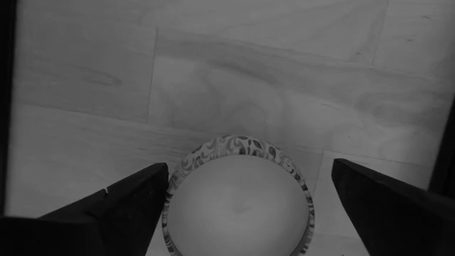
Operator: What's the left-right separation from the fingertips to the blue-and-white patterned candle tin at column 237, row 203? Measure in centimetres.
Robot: 0.7 cm to the left
